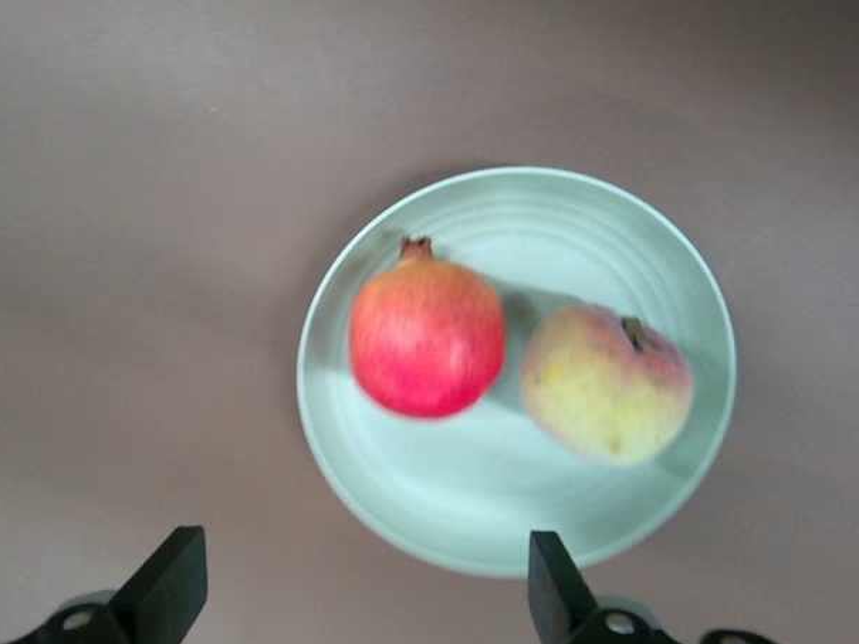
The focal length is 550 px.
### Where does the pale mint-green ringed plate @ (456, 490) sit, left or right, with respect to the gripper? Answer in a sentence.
I'd say right.

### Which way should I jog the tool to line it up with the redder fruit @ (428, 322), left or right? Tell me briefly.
Should be right.

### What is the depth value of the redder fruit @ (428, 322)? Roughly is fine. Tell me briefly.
Looks like 240 mm.

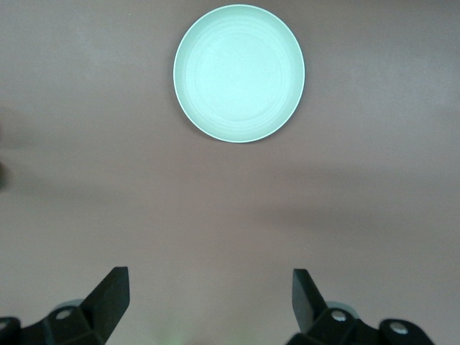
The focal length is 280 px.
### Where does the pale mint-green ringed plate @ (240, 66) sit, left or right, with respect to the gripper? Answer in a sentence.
I'd say right.

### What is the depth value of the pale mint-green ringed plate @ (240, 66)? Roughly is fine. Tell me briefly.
Looks like 487 mm.

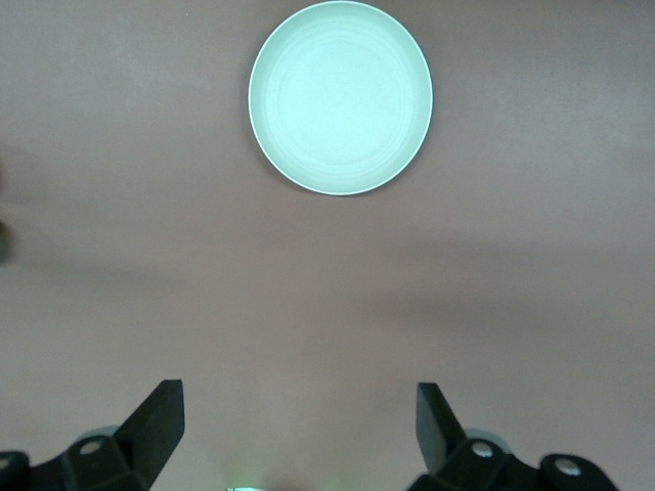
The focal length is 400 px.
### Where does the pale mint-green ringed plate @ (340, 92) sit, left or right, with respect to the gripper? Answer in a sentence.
I'd say right.

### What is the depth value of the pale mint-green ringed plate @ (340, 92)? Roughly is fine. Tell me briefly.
Looks like 496 mm.

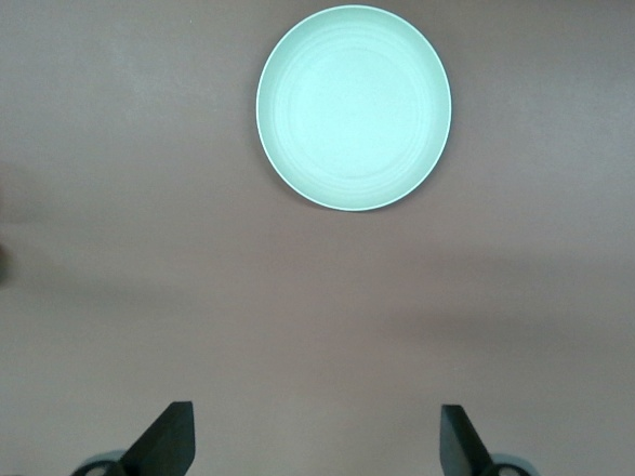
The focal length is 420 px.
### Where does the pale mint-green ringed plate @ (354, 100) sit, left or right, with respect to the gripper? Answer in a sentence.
I'd say right.

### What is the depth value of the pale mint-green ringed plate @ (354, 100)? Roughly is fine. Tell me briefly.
Looks like 494 mm.

